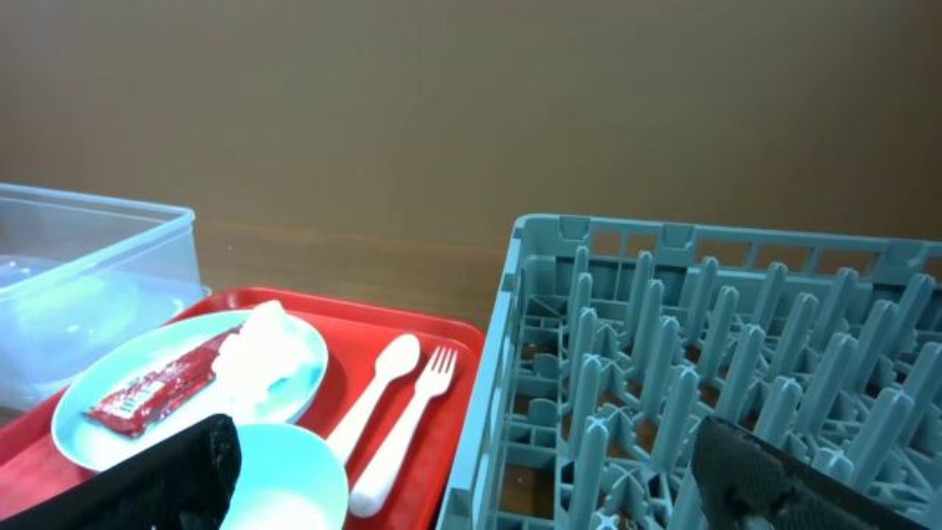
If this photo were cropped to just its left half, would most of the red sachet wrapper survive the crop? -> yes
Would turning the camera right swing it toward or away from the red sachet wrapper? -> away from
